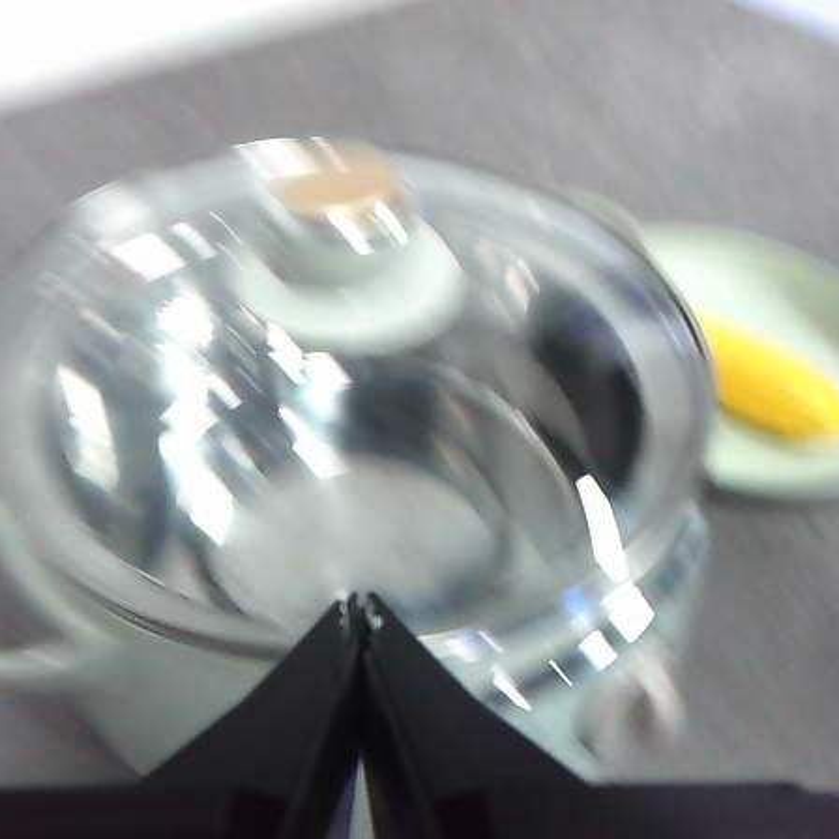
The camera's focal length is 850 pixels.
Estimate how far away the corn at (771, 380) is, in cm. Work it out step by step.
Real span ≈ 4.2 cm
Edges: (751, 422), (787, 350)
Apparent span = √((787 − 751)² + (422 − 350)²) = 80 px
Distance from the camera = focal length × real span ÷ apparent span = 850 × 4.2 ÷ 80 = 44.6 cm
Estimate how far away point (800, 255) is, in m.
0.514
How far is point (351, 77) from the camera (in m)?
0.717
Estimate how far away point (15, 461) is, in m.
0.255
